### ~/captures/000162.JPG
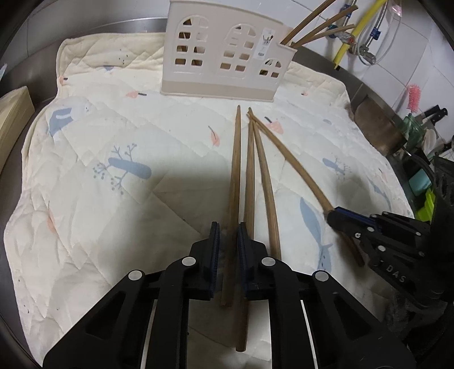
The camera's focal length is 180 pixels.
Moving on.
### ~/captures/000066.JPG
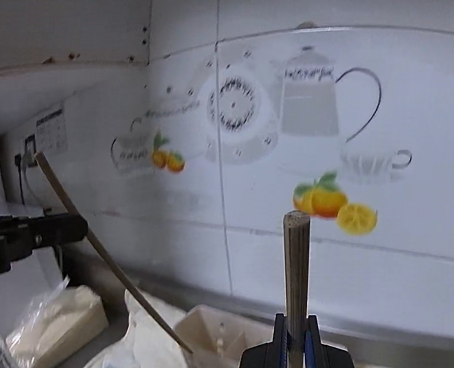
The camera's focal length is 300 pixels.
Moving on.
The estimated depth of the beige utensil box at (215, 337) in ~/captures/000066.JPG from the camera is 35 centimetres.
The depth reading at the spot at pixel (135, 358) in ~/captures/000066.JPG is 43 centimetres.
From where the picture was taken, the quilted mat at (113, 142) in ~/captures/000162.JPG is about 15 centimetres away.
